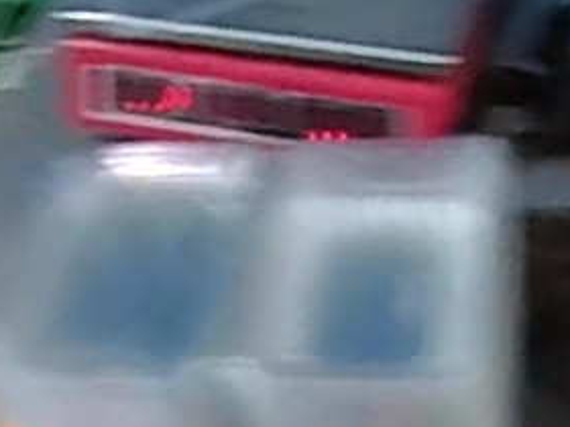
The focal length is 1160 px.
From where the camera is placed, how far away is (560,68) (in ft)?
3.092

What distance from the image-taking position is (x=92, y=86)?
3.051 ft

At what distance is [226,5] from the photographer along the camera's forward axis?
840mm

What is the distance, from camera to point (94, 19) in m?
0.846

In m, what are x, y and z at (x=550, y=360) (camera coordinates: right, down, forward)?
(0.155, 0.086, 0.672)

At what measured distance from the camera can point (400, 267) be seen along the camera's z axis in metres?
0.634

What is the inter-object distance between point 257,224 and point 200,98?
239 mm

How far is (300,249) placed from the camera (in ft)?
2.190

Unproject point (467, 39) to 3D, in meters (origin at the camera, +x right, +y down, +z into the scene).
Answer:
(0.131, -0.124, 0.836)

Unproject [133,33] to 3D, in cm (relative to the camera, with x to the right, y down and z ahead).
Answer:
(-10.9, -13.0, 85.3)

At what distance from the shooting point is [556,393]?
664mm

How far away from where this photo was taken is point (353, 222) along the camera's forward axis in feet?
2.180

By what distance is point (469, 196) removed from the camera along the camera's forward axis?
0.638m
